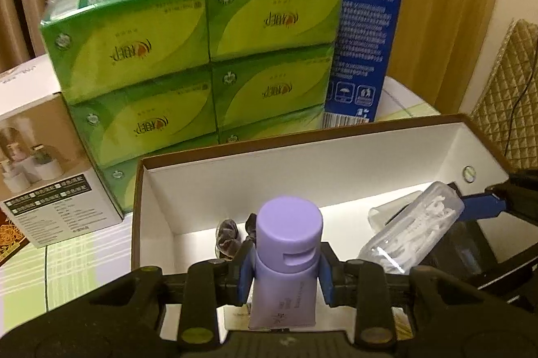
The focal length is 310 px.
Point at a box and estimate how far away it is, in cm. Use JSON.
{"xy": [26, 151], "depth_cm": 20.4}
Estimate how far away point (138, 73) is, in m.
0.22
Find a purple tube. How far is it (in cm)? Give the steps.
Location: (289, 223)
Endpoints: (255, 261), (317, 266)
Apparent size = sqrt((317 - 255)^2 + (266 - 261)^2) = 62 px
Actual size ≈ 2.5 cm
Depth = focal length * actual size / apparent size = 310 * 2.5 / 62 = 12.5 cm
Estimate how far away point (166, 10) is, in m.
0.20
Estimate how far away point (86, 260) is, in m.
0.28
